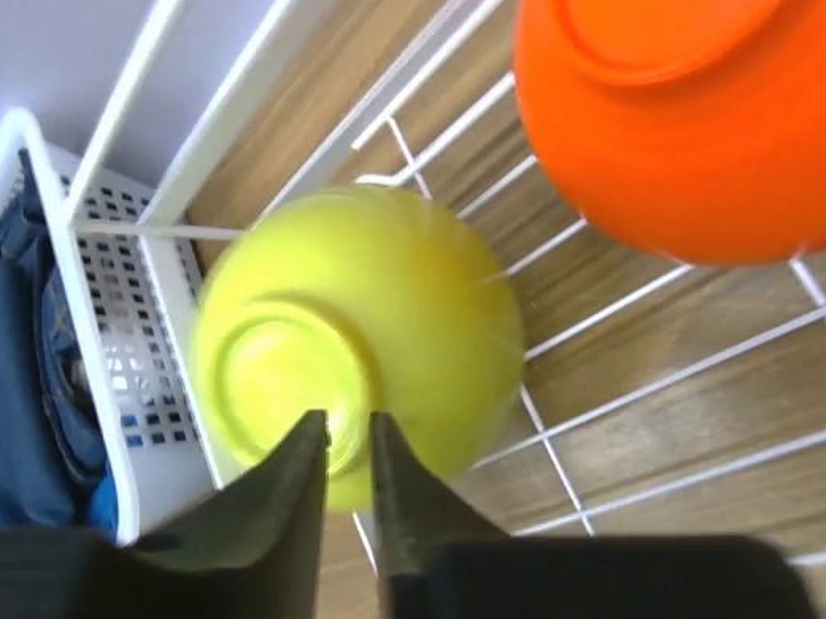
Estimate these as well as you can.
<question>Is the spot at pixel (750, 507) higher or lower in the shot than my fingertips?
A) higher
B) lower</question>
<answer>B</answer>
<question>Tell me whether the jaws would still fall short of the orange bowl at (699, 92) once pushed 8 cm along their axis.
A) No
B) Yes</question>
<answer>A</answer>
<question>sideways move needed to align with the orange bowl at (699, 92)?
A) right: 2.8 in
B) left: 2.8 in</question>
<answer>A</answer>
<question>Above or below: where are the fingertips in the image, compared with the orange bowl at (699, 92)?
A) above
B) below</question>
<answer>B</answer>
